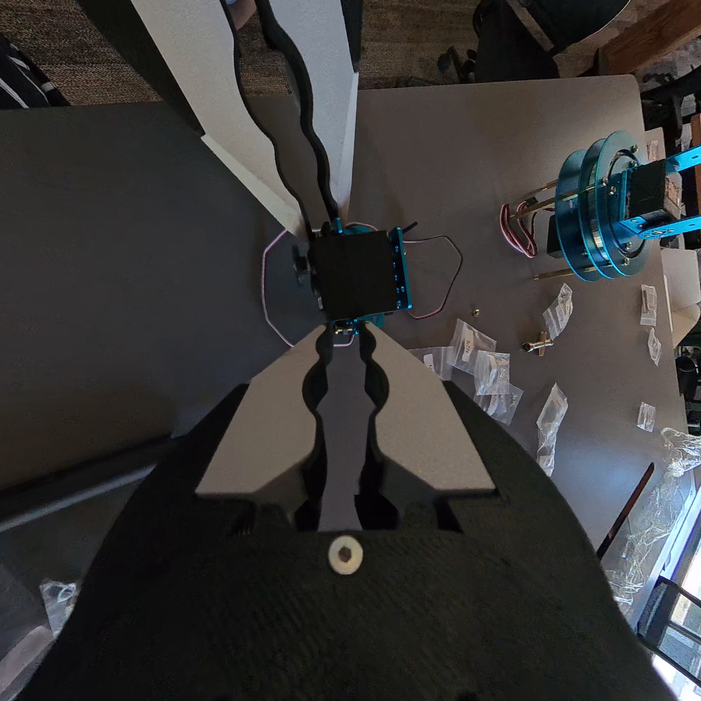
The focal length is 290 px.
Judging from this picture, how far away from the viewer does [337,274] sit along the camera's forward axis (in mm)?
142

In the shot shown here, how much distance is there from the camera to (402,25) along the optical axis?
1.508 m

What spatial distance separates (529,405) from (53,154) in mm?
403

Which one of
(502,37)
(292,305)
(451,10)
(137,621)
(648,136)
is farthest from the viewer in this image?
(451,10)

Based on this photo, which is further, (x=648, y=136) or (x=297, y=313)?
(x=648, y=136)

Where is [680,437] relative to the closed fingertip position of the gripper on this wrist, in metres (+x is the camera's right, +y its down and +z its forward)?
(0.543, 0.157, 0.330)

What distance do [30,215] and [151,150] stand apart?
62 mm

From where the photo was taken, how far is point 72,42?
88.8cm

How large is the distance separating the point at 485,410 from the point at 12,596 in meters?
0.320

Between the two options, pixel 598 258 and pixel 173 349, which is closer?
pixel 173 349

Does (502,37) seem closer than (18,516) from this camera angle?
No

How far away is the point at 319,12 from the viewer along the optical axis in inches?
3.97

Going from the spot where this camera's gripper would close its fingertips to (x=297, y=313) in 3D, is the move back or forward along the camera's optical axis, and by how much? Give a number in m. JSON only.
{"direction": "forward", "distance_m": 0.037}

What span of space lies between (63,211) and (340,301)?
0.133 meters

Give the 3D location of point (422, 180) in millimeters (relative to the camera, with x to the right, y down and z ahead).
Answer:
(58, -137, 238)

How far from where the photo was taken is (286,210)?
136 millimetres

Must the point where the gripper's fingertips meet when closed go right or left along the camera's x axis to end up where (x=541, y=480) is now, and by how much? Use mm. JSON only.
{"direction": "right", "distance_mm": 45}

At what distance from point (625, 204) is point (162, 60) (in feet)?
1.046

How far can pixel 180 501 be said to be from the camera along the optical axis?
6.2 centimetres

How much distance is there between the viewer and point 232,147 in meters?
0.114

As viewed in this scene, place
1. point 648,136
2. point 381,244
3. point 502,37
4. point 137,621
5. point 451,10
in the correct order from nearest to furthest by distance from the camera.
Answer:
point 137,621, point 381,244, point 502,37, point 648,136, point 451,10

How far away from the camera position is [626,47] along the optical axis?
2262 millimetres

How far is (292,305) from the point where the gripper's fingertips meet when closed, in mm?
53

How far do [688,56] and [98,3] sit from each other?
588.7 centimetres

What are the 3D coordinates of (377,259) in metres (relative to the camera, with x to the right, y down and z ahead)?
(0.013, -0.045, 0.146)

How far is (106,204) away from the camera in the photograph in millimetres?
142

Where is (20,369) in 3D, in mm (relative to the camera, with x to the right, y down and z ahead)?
(-145, 8, 129)
